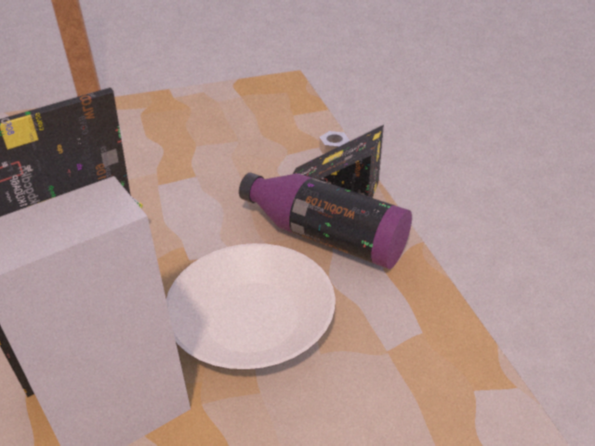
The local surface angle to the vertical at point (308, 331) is 52°.
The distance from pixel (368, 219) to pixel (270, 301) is 11.4 centimetres.
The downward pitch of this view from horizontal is 39°.
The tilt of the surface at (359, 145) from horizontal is 37°.
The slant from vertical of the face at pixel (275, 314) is 90°.
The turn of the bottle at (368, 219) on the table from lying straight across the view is 31°.
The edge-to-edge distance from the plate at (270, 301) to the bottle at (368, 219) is 2.8 centimetres.
